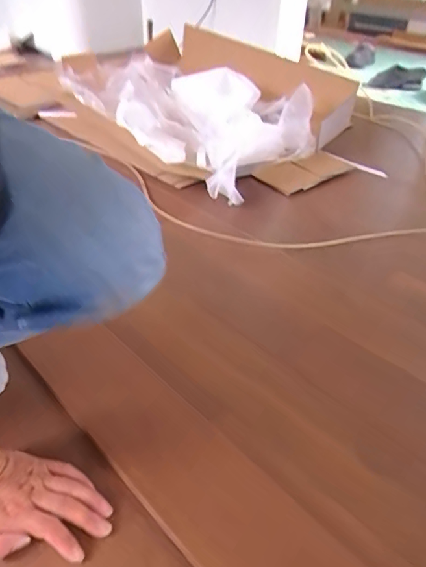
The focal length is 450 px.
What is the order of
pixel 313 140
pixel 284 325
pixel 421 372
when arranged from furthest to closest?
pixel 313 140
pixel 284 325
pixel 421 372

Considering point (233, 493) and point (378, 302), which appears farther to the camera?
point (378, 302)

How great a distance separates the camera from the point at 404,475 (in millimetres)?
548

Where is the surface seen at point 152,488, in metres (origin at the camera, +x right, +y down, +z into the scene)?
(-0.068, 0.232, 0.508)

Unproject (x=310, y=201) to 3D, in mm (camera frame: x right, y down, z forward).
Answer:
(265, -224, 1230)

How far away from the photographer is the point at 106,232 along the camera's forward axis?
36.0cm

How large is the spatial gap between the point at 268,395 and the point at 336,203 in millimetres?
770

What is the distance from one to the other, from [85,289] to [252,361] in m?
0.391

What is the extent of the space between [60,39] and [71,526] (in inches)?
74.73

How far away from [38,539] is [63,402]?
7.49 inches

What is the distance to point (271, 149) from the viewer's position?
4.200 feet

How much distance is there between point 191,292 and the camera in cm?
86.3

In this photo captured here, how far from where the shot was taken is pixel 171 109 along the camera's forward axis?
164.0cm

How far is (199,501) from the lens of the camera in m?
0.504

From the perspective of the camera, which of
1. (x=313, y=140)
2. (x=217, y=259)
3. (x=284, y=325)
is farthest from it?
(x=313, y=140)

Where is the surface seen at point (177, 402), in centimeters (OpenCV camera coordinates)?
(-4.8, 16.2, 61.3)

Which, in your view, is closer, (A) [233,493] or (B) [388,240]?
(A) [233,493]

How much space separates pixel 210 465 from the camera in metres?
0.542

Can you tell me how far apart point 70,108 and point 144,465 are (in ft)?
4.839

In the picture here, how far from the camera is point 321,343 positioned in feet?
2.453

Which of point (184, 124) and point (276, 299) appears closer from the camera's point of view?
point (276, 299)

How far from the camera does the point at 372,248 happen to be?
1057mm

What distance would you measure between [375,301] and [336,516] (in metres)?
0.462
